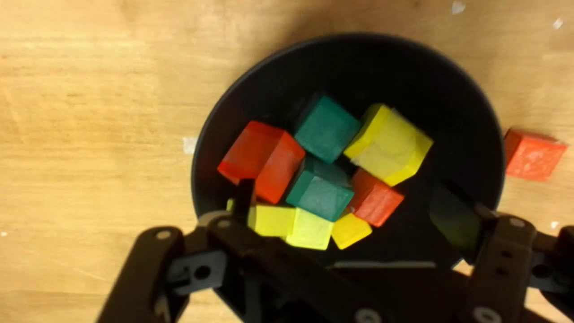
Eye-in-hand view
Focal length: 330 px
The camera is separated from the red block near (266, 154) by eight inches.
